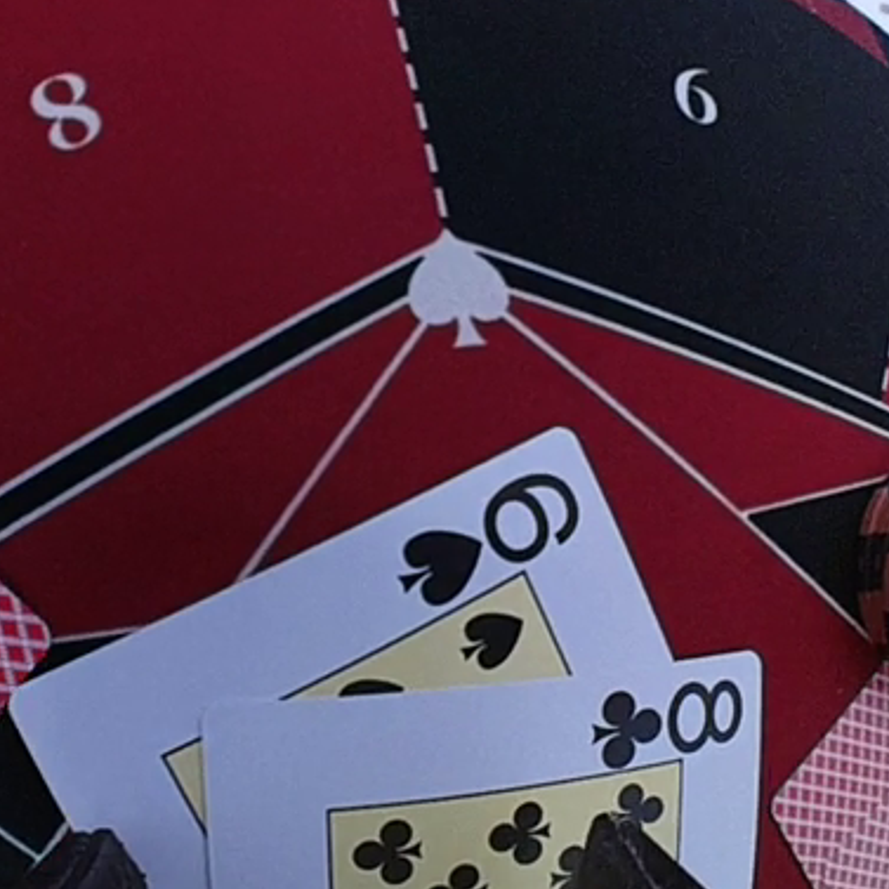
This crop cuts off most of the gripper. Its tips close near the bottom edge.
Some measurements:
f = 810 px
### What advance is still needed to bring the fingertips level with the face-up white card @ (x=394, y=835) in centimetres?
0.9 centimetres.

